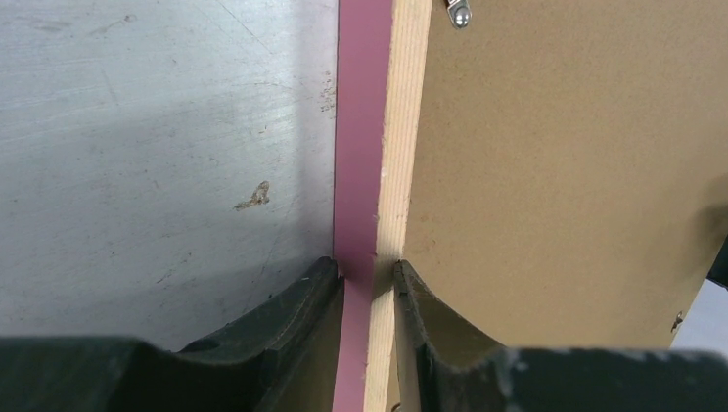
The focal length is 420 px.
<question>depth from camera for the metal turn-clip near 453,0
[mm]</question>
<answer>129 mm</answer>
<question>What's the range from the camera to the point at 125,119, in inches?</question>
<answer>3.5 in</answer>
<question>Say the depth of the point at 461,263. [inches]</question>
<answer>7.1 in</answer>
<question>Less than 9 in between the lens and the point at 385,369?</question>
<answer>Yep</answer>
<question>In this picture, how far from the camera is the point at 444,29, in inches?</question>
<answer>5.2 in</answer>
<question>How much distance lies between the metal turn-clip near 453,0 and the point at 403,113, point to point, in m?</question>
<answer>0.040 m</answer>
